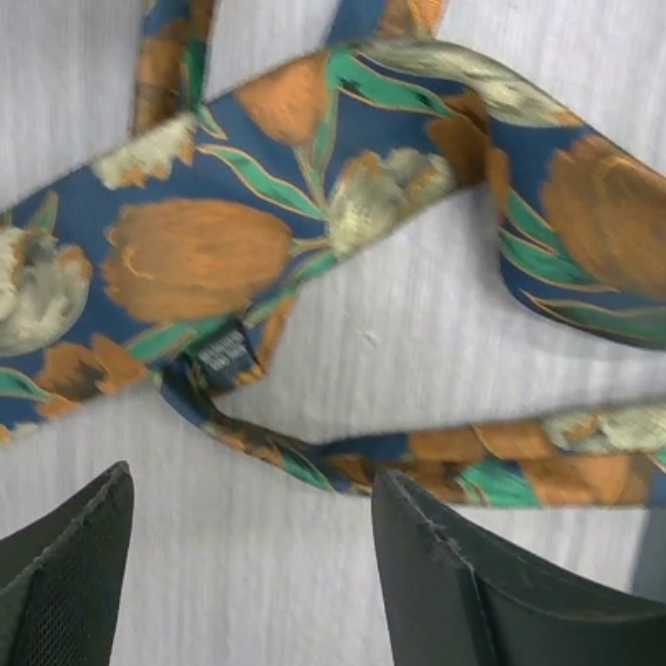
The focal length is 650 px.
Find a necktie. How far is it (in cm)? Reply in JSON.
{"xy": [159, 264], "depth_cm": 21.3}
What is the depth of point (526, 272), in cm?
20.1
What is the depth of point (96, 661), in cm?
11.5
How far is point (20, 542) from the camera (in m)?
0.100
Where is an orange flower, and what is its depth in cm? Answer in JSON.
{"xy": [641, 232], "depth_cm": 18.0}
